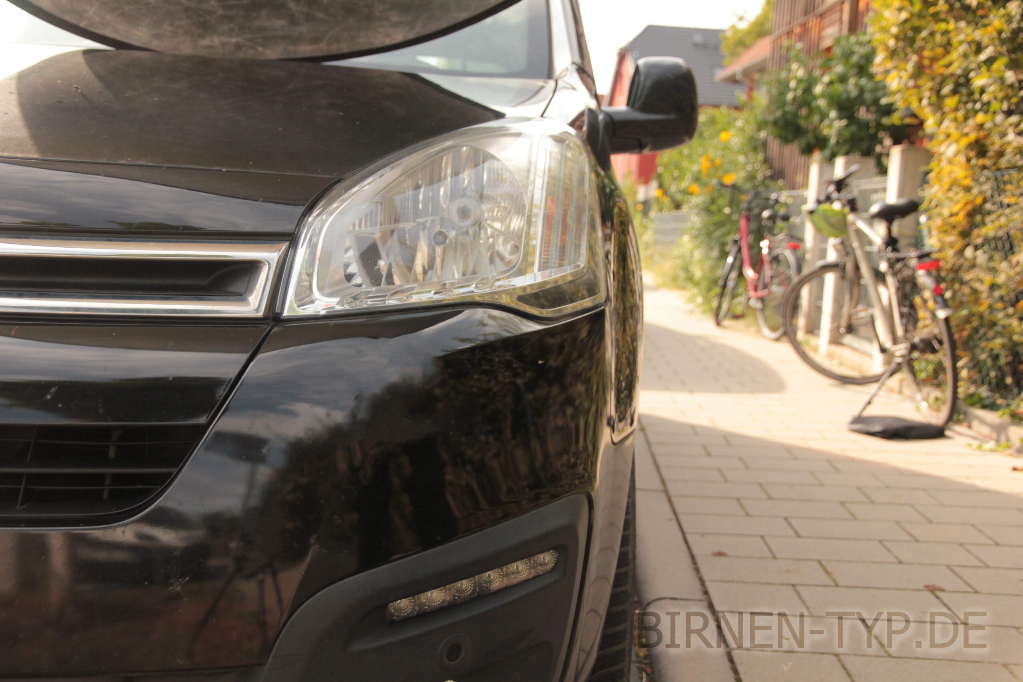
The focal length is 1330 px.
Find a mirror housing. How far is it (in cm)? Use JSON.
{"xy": [656, 107], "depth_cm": 262.0}
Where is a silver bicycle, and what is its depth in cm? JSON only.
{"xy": [872, 306], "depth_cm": 474.7}
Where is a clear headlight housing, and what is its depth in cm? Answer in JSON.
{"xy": [457, 228], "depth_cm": 203.5}
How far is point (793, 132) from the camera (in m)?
6.679
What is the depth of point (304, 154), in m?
2.075
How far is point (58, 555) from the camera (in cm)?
182.2
